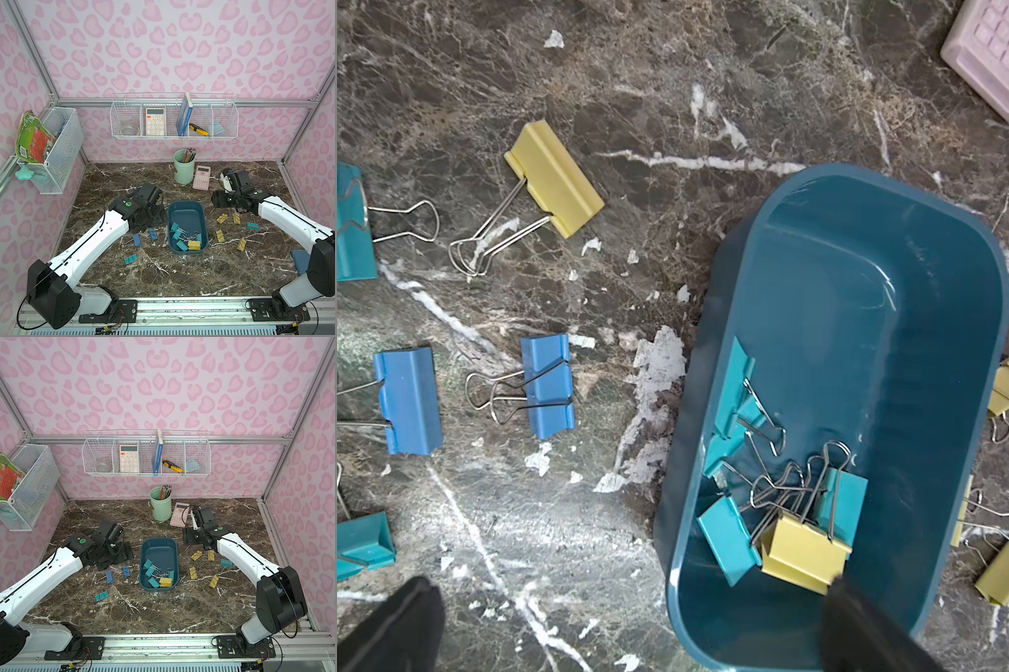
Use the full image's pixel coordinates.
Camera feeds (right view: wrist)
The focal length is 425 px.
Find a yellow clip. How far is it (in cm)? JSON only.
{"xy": [803, 553], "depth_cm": 26.1}
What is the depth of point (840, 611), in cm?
8.9
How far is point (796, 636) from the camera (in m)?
0.249
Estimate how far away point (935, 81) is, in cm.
28.2
